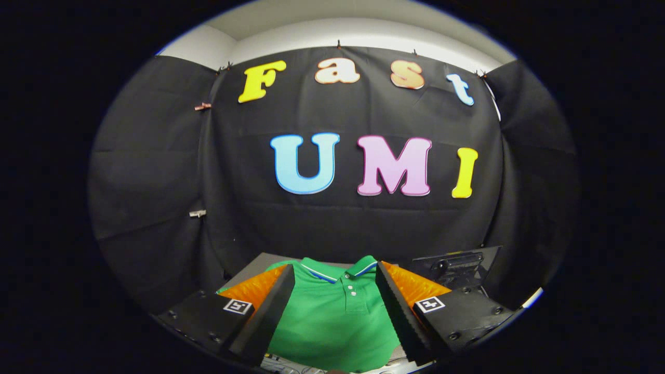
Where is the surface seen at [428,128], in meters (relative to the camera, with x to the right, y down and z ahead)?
(0.446, -0.347, 0.679)

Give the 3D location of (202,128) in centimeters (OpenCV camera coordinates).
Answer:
(-77.1, -40.3, 65.2)

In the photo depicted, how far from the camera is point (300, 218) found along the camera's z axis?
30.48 inches

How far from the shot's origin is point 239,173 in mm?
751

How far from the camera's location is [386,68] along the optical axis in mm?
637

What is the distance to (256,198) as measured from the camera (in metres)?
0.769

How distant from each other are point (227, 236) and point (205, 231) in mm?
157

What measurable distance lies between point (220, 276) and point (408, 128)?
4.827 feet

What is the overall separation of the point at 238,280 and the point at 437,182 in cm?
88.6

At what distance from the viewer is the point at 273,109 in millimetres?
690

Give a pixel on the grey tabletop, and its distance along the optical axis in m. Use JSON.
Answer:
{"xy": [254, 266], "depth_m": 0.362}

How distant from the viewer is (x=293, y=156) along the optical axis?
0.728 meters

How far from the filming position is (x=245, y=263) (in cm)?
83.3

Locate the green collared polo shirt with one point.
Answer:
(334, 322)

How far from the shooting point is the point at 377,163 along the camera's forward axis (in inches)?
28.39

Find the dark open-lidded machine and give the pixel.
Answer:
(457, 267)

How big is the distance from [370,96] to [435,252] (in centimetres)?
98.2
